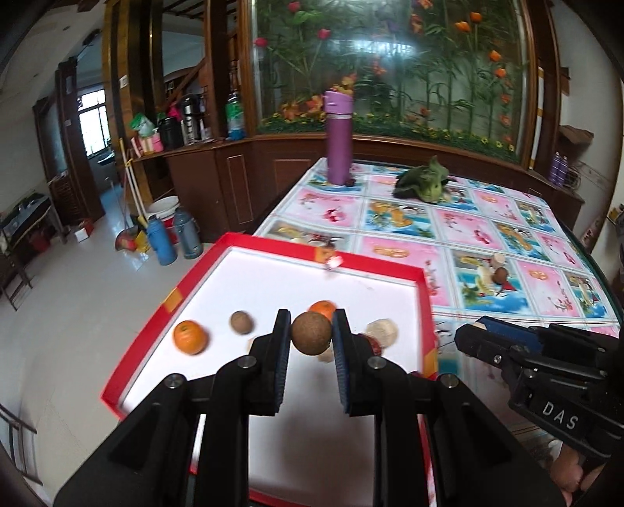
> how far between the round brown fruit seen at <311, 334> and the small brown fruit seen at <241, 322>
Looks like 4.8 inches.
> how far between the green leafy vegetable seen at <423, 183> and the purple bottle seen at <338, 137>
Looks like 8.1 inches.
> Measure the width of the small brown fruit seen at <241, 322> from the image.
roughly 0.9 inches
